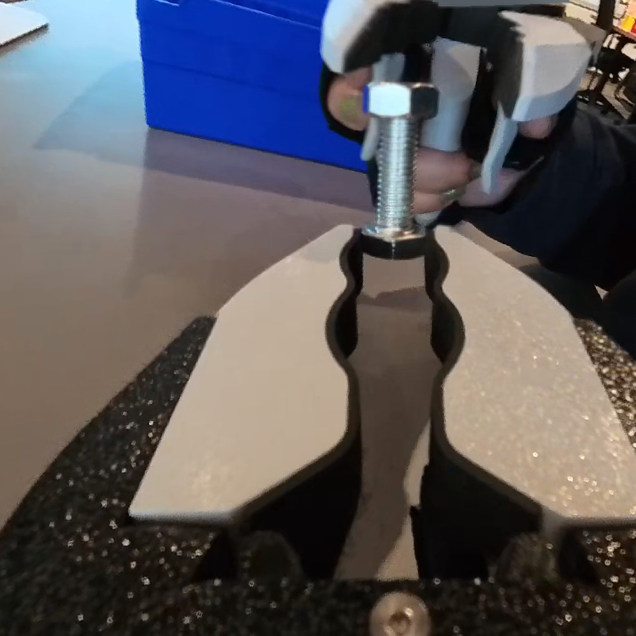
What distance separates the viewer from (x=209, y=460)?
7.5 centimetres

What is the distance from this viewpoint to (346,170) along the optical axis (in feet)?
1.40

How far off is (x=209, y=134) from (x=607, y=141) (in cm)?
29.0

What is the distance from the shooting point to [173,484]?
7.2 cm

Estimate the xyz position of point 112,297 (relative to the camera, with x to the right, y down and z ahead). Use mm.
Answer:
(-94, -12, 258)

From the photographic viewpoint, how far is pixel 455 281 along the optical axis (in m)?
0.10

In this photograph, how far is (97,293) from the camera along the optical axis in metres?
0.26

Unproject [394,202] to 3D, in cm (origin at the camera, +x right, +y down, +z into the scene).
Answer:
(1.9, -2.9, 12.4)

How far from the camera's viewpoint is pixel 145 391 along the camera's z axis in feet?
0.28

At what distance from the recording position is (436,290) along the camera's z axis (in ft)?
0.33

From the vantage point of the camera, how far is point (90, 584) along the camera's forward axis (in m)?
0.06

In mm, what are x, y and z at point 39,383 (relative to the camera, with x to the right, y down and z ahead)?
(-103, 22, 215)

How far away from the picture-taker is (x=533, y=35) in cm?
13.5
